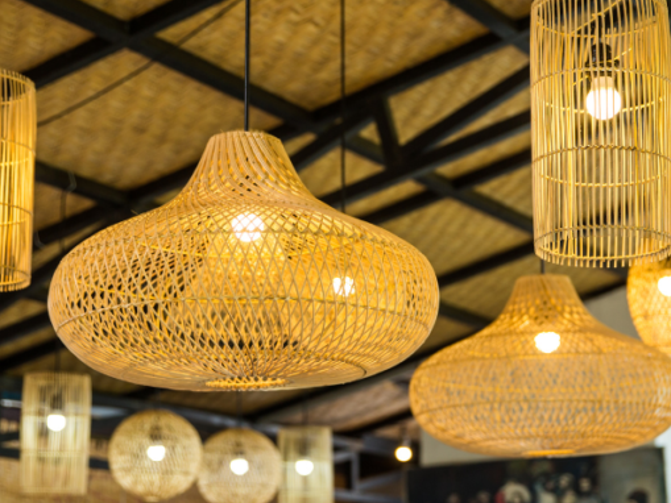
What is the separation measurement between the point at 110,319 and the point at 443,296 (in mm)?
8599

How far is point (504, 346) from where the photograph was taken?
472cm

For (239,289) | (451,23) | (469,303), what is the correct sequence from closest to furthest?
(239,289)
(451,23)
(469,303)

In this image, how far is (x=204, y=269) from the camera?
2.79 m

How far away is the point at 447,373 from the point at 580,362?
18.7 inches

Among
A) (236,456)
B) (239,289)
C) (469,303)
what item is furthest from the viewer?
(469,303)

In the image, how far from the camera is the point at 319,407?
1340cm

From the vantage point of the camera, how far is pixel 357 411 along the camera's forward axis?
45.2 feet

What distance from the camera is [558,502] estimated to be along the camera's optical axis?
11.8 m

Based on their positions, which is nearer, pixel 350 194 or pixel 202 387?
pixel 202 387

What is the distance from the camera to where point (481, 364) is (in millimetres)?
4699

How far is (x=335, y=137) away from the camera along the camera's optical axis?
7.20 m

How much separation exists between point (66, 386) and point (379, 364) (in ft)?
17.7

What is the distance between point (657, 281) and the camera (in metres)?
5.28

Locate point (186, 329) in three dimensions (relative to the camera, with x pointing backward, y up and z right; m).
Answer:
(-2.82, -0.16, -0.31)

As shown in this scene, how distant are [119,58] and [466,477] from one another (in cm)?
702

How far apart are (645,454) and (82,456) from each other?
17.3ft

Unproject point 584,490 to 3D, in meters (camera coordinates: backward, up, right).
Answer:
(-11.63, -2.03, 2.11)

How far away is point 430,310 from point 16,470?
851cm

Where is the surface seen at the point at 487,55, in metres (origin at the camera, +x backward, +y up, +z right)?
(-7.41, 1.06, 0.82)

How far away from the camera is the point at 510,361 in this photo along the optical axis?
15.3 feet

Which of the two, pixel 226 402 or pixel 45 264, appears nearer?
pixel 45 264
